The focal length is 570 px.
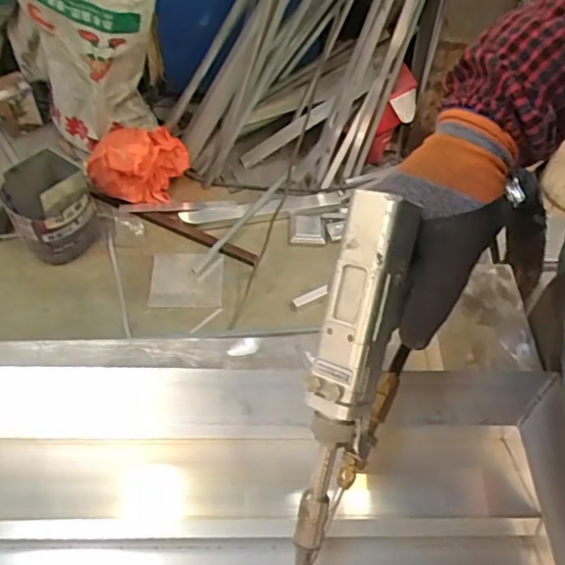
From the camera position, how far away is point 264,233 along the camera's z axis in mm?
1612

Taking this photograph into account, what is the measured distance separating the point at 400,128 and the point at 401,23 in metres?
0.29

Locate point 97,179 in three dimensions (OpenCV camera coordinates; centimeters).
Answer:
(-50.1, -28.0, 155.0)

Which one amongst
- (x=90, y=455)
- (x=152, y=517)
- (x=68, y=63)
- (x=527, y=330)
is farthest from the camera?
(x=68, y=63)

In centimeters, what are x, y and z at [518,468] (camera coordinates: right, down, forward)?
(19.4, 15.3, 47.1)

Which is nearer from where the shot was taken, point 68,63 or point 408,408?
point 408,408

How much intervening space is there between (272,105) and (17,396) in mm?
1433

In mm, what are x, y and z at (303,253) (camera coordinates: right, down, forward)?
(59, -81, 1597)

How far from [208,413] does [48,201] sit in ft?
3.55

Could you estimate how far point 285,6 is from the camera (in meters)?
1.47

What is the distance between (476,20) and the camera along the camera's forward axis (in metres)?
1.43

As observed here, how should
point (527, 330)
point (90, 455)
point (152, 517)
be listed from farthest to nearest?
point (527, 330) > point (90, 455) > point (152, 517)

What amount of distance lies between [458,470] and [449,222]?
23.0 cm

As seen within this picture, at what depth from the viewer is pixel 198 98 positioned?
71.66 inches

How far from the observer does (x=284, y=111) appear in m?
1.76

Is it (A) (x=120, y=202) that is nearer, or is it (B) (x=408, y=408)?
(B) (x=408, y=408)

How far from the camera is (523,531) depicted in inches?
17.05

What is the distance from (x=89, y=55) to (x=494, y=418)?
1.26m

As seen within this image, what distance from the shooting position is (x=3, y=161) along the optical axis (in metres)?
1.73

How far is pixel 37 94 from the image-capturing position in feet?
5.75

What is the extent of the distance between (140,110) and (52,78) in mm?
258

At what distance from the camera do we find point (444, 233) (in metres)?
0.35

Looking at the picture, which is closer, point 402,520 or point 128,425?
point 402,520
